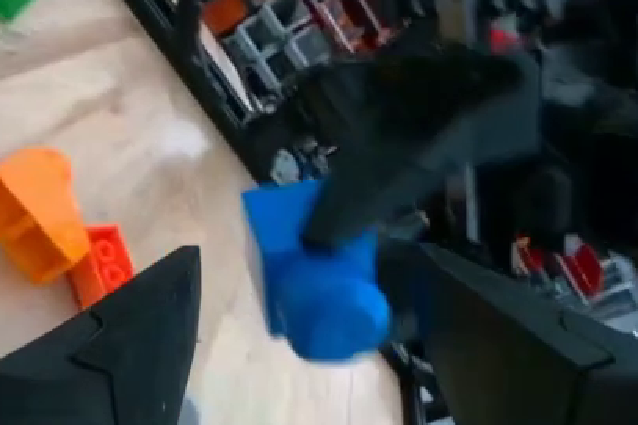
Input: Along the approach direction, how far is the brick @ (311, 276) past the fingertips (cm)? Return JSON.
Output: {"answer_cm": 1.4}
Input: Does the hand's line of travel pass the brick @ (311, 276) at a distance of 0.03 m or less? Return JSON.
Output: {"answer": true}
